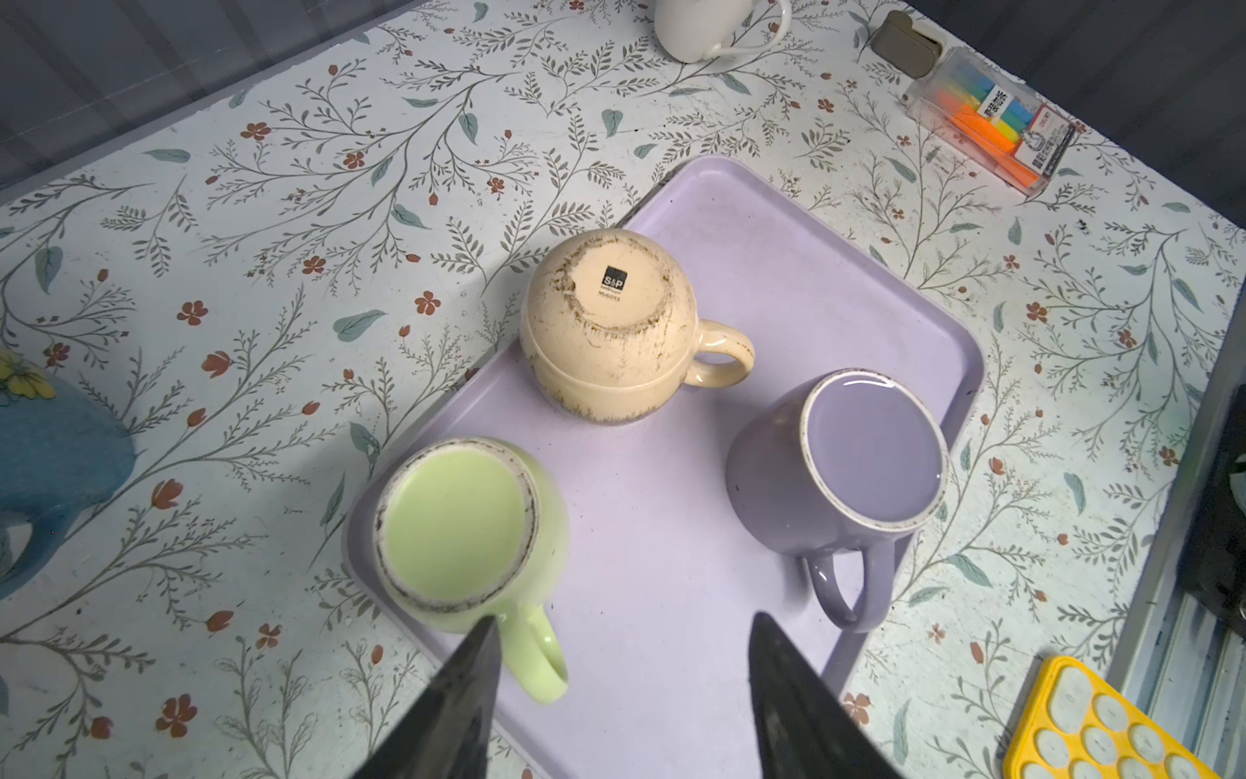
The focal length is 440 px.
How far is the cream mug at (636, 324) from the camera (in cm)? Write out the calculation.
Physical span ≈ 9.2 cm
Edge pixels: (554, 401), (687, 277)
Span in the image = √((687 - 554)² + (401 - 277)²) = 182 px
Depth = focal length × physical span / span in the image = 440 × 9.2 / 182 = 22.2 cm
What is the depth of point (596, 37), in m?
0.410
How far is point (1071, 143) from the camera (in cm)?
43.8
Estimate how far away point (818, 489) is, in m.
0.196
